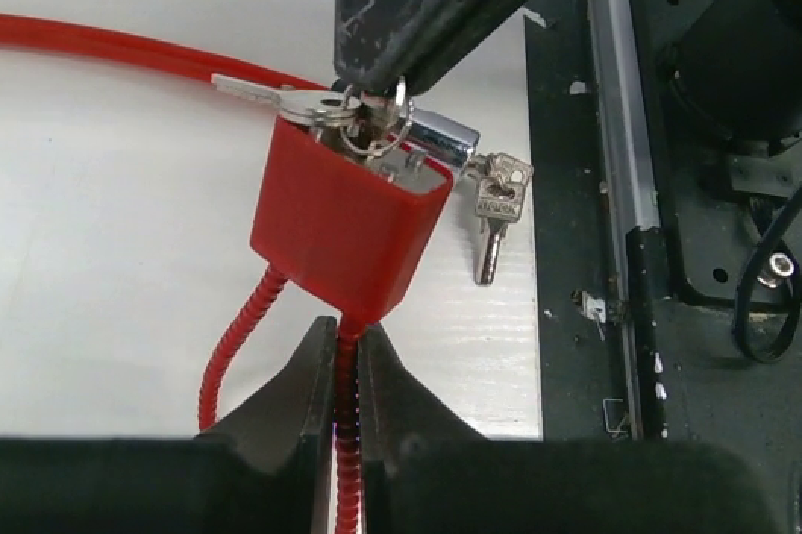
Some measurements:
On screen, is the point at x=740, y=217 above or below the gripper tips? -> above
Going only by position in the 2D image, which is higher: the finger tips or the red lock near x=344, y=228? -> the red lock near x=344, y=228
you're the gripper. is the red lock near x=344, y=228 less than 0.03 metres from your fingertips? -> no
